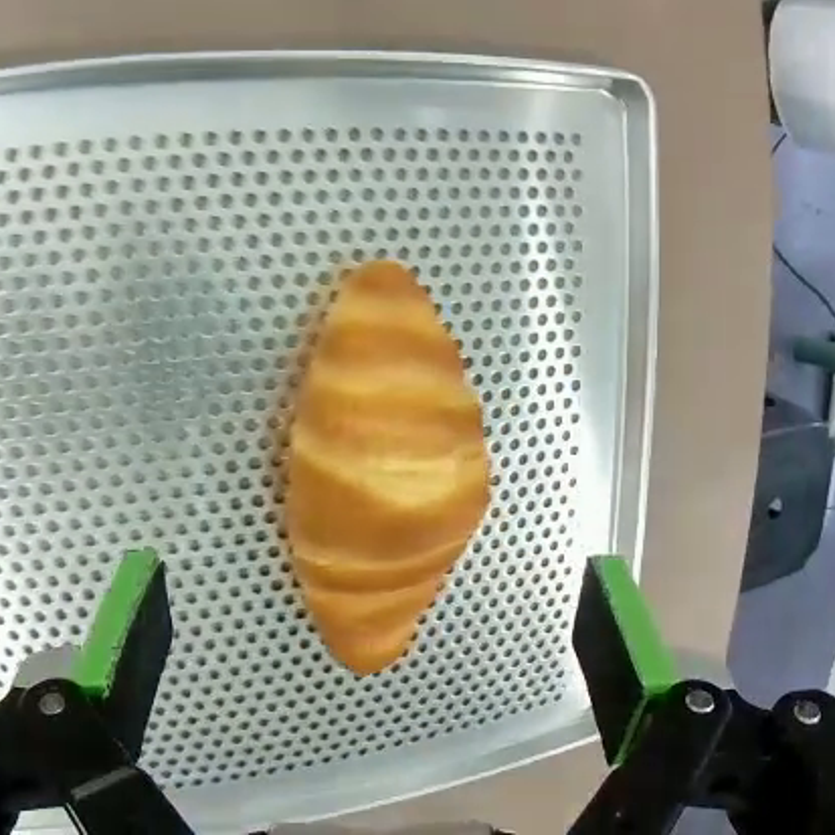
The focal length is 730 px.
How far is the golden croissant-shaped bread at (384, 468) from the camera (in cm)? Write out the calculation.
Actual size ≈ 6.3 cm
Edge pixels: (288, 468), (486, 468)
Apparent size = 486 - 288 = 198 px
Distance from the camera = focal length × actual size / apparent size = 730 × 6.3 / 198 = 23.2 cm
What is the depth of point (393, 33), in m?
0.242
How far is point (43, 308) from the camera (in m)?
0.223
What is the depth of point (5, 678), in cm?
23.9
